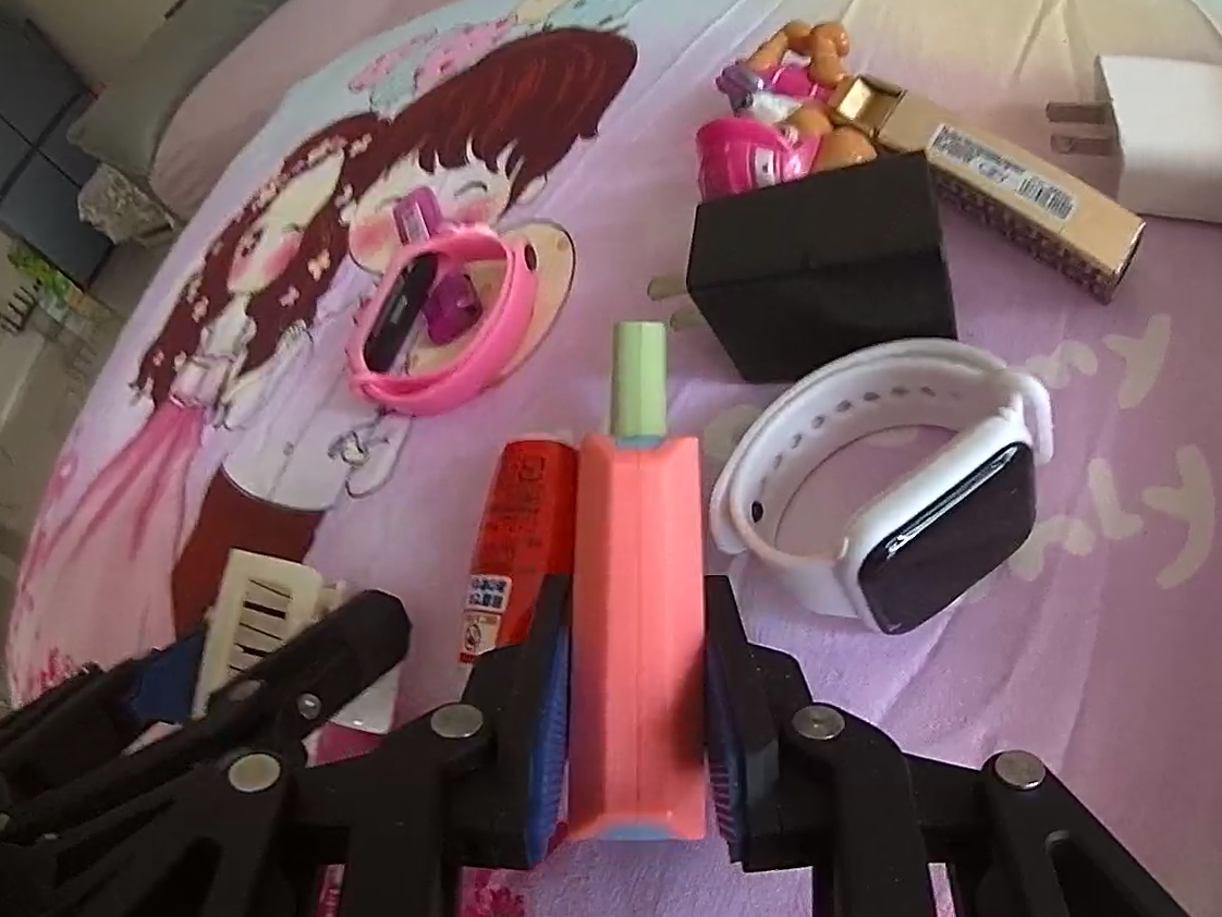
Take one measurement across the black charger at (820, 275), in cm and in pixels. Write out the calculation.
Real span ≈ 3.7 cm
Edges: (795, 180), (843, 356)
Span in pixels = √((843 − 795)² + (356 − 180)²) = 182 px
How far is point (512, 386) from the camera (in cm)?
18.5
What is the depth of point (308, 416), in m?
0.22
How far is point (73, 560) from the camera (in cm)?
26.6
